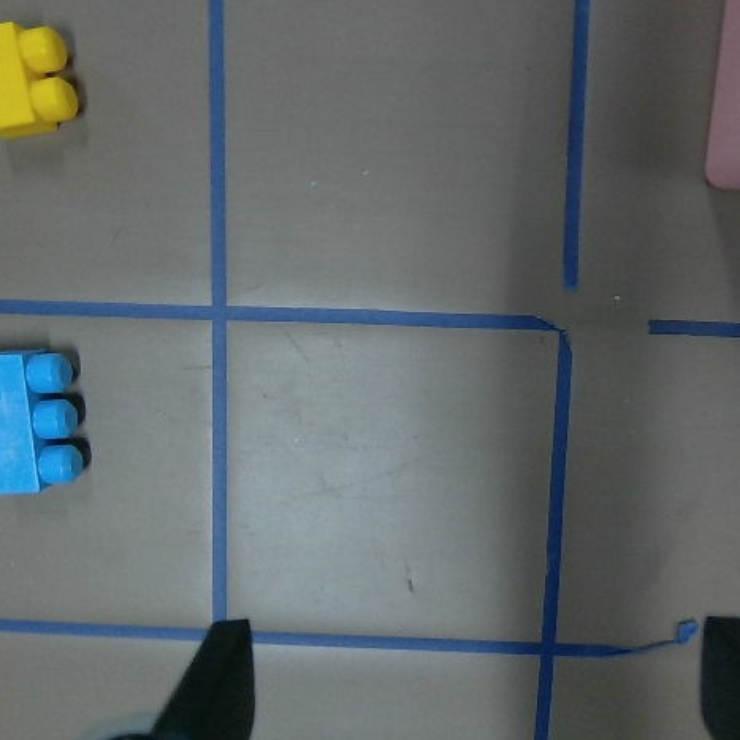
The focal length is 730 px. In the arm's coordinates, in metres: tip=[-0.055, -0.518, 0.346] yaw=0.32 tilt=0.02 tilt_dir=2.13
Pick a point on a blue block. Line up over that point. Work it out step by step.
Blue block: at (24, 422)
Spot straight below the gripper: (449, 399)
Error right in the picture ≈ -0.282 m
Error up in the picture ≈ -0.006 m
Picture right, in the arm's axes = (cos(yaw), sin(yaw)) = (cos(0.32), sin(0.32)) = (0.949, 0.315)
Picture up, in the arm's axes = (-sin(yaw), cos(yaw)) = (-0.315, 0.949)
Move = error right × picture right + error up × picture up = -0.282 × (0.949, 0.315) + (-0.006) × (-0.315, 0.949) = (-0.266, -0.095) m
Goal = tip + move = (-0.055, -0.518) + (-0.266, -0.095) = (-0.321, -0.613) m
Length of the move = √((-0.266)² + (-0.095)²) = 0.282 m
Lined up before the move (within 0.02 m)? 0.282 ≥ 0.02, so no
